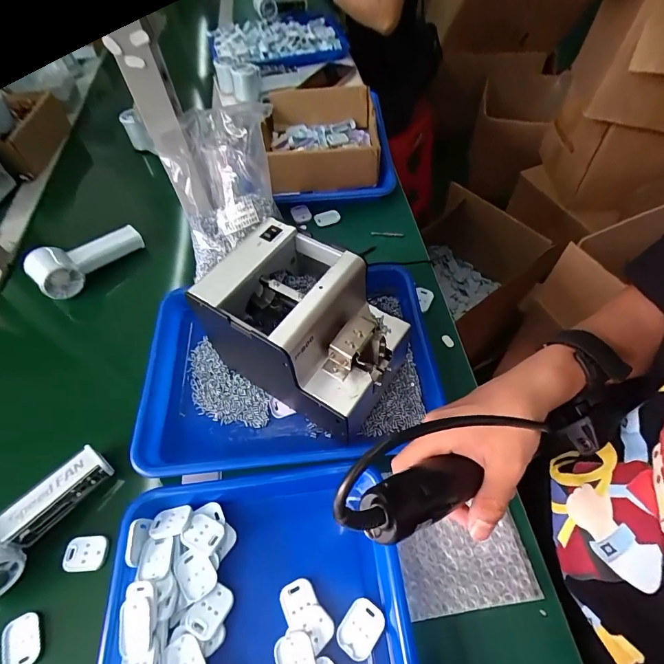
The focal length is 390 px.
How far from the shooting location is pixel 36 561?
1.283 ft

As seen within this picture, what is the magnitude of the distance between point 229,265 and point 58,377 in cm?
80.5

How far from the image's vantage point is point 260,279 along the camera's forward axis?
38.8cm

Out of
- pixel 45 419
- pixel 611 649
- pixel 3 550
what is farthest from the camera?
pixel 45 419

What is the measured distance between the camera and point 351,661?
1.047 ft

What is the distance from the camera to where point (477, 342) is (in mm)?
1032

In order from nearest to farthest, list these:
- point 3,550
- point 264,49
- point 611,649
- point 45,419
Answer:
point 611,649 < point 3,550 < point 264,49 < point 45,419

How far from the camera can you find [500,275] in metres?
1.214

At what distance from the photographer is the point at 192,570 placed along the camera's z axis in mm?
349

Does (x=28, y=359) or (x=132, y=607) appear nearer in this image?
(x=132, y=607)

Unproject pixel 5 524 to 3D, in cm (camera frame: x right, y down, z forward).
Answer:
(-30.2, 17.8, 36.1)

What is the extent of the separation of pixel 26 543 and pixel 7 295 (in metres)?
0.438

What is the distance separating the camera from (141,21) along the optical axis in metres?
0.383

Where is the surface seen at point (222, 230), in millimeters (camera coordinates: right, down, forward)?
(-142, -131, 506)

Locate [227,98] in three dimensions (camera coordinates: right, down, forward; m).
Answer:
(-0.224, -0.502, 0.840)

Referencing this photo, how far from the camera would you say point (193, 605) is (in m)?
0.336

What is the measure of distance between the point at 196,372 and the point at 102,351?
0.643 m

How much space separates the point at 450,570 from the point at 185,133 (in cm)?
53.7

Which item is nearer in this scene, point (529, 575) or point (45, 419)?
point (529, 575)

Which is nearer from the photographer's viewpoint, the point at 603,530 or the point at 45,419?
the point at 603,530

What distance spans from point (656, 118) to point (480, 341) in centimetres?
71.0

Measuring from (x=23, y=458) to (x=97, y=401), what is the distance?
8.14 inches

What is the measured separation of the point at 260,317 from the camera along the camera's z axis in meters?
0.444
